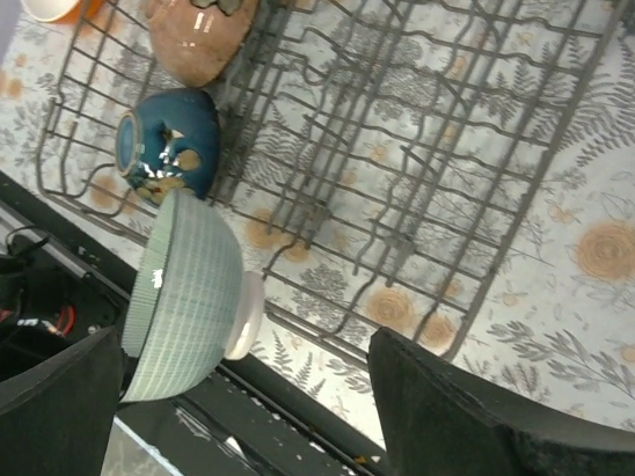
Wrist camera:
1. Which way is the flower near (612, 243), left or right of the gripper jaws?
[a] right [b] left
a
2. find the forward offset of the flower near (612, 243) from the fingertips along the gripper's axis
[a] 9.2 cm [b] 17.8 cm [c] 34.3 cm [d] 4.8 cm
b
